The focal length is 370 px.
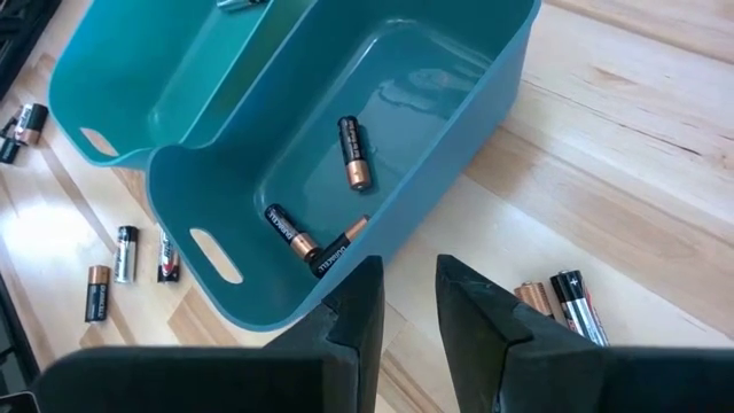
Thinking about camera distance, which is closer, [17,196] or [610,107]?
[610,107]

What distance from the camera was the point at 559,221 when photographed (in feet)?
0.63

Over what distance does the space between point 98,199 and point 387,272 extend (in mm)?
320

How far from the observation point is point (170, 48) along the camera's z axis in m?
0.34

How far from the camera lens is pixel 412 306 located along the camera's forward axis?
215mm

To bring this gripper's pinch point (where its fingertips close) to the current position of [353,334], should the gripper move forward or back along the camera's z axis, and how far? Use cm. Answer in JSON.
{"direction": "back", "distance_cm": 4.7}

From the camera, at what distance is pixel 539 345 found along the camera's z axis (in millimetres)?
58

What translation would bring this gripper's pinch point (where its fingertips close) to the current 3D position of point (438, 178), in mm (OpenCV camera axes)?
(23, -34, 74)

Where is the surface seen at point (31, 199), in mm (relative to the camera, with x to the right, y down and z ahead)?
(-388, -13, 422)

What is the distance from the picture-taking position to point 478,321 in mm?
72

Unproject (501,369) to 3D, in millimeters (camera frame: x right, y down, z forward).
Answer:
(23, 27, 63)

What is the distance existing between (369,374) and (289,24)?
248mm

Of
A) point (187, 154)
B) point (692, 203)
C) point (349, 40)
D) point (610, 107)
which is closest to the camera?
point (692, 203)

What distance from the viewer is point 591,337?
6.62 inches

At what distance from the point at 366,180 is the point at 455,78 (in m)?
0.08

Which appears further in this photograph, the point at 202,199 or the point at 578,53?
the point at 202,199

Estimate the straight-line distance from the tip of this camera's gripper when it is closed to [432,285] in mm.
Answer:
110

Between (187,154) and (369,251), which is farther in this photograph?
(187,154)

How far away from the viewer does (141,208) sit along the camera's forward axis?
33.7 cm

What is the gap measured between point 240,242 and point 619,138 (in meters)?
0.22

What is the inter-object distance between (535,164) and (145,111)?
0.34 metres

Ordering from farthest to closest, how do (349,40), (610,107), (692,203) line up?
(349,40) → (610,107) → (692,203)

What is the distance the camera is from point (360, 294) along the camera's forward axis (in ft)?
0.26

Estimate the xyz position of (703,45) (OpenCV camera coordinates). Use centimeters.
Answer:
(16.6, -8.2, 18.3)

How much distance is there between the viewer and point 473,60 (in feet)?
0.75

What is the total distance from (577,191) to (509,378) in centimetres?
16.2

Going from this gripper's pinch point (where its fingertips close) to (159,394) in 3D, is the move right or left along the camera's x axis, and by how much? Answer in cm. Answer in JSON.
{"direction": "left", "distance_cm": 3.1}
